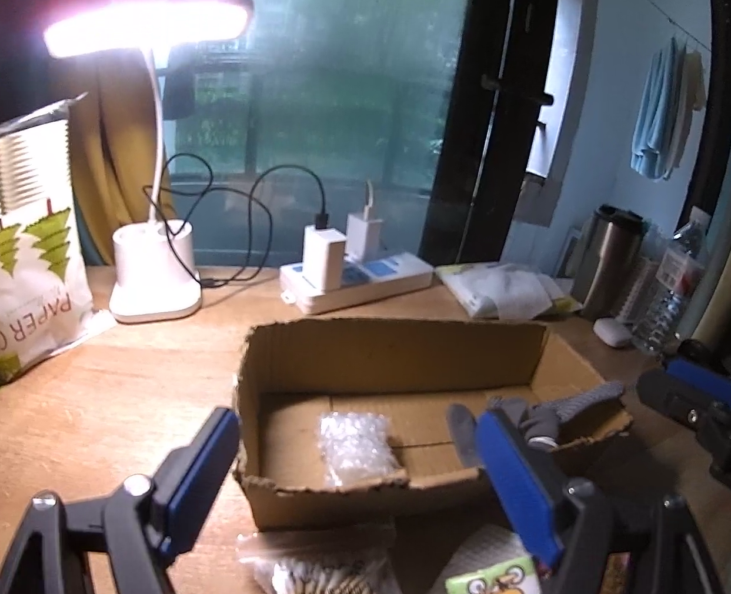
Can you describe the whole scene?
A wooden desk by a window holds an open cardboard box with a clear, bubbly-looking plastic item and some grey items in it. Around it are a lamp, a power strip with chargers plugged in, a bag of paper cups, and a tumbler and clear bottle on the right. Black and blue gripper fingers reach in from the bottom of the view.
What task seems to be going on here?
The gripper seems to be moving small items into or out of a cardboard box.
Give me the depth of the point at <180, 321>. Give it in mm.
330 mm
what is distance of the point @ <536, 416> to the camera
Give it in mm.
242 mm
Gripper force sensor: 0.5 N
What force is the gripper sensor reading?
0.5 N
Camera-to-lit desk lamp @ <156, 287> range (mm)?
334 mm
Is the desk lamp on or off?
On
